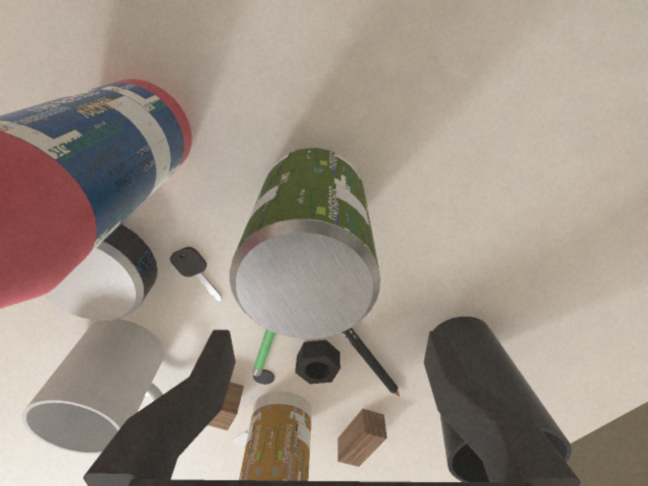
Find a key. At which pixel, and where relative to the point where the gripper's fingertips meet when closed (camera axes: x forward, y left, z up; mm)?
(192, 267), offset (148, 112, 24)

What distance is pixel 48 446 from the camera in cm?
46.2

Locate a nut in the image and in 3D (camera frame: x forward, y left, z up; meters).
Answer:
[318, 354], at (0.331, 0.005, -0.104)

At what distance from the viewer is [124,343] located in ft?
1.046

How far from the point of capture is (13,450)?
469mm

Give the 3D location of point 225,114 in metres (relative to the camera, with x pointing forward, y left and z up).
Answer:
(0.234, 0.065, 0.085)

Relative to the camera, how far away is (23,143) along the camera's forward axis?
0.126m

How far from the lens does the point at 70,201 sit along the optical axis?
0.427 ft

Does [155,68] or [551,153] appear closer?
[155,68]

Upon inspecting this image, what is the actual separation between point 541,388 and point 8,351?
0.558m

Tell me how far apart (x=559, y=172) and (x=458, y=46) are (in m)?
0.117

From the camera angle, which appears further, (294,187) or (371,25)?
(371,25)

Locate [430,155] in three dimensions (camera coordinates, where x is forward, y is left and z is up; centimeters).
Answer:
(24.6, -7.4, 6.1)

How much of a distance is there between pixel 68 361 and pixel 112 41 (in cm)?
25.2

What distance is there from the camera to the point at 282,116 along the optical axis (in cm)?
23.4

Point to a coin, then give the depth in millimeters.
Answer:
(264, 378), 376 millimeters

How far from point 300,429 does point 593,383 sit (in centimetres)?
31.1

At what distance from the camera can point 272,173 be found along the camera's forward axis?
0.226 meters

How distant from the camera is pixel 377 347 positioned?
13.81 inches

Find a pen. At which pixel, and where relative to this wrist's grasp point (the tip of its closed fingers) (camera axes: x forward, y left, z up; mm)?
(263, 352), offset (193, 61, -62)

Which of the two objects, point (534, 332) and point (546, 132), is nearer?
point (546, 132)

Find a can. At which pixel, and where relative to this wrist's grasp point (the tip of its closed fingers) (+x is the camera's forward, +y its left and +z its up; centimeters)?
(308, 249), offset (0.8, 0.9, 4.2)

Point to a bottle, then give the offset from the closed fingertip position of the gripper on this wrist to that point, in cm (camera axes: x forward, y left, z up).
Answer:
(79, 176), offset (-1.4, 9.7, 7.0)
